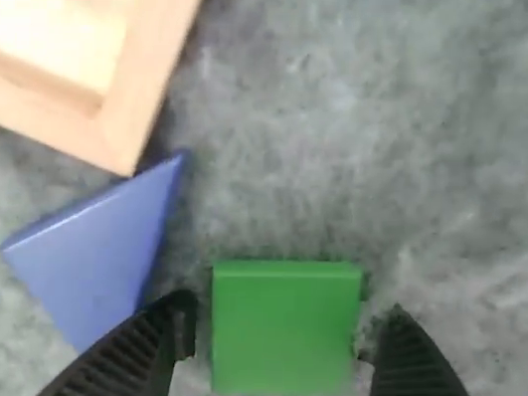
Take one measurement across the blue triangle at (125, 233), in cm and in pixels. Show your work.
True size ≈ 4.1 cm
Endpoints: (39, 299), (178, 194)
Size in pixels = sqrt((178 - 39)^2 + (299 - 194)^2) = 174 px
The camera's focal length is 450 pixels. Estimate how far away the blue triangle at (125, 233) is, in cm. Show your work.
Distance = focal length * true size / size in pixels = 450 * 4.1 / 174 = 10.6 cm
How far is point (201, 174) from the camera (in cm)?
10.6
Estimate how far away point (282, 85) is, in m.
0.098
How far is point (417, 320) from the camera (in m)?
0.120
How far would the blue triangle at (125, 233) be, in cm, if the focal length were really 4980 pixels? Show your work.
Distance = focal length * true size / size in pixels = 4980 * 4.1 / 174 = 117.3 cm
